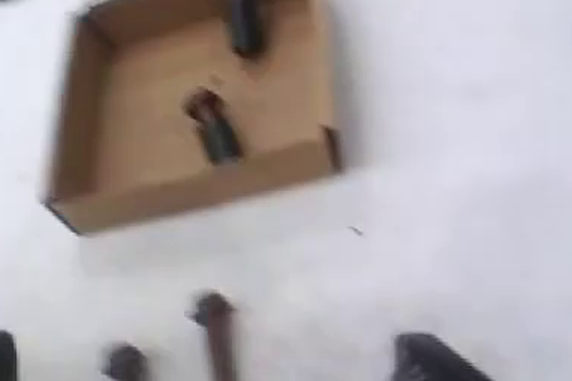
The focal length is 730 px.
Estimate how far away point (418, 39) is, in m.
0.413
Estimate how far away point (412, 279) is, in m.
0.330
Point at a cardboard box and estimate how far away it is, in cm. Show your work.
Location: (129, 162)
Endpoints: (59, 123), (329, 53)
Apparent size = sqrt((329 - 59)^2 + (123 - 53)^2) = 279 px
True size ≈ 15.8 cm
Distance from the camera = focal length * true size / apparent size = 730 * 15.8 / 279 = 41.3 cm
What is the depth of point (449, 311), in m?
0.315
